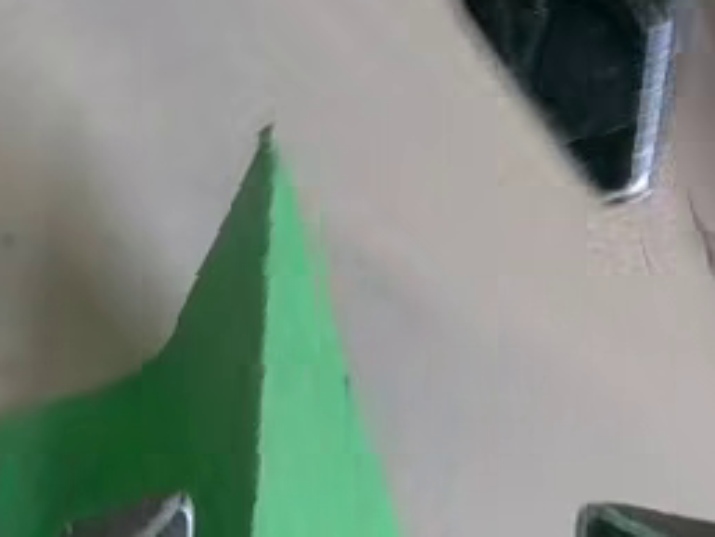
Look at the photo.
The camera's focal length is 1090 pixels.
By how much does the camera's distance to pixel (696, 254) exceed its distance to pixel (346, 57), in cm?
9.8 cm
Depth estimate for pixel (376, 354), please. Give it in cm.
24.4 cm
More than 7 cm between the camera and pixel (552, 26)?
Yes
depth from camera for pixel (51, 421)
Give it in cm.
17.7 cm
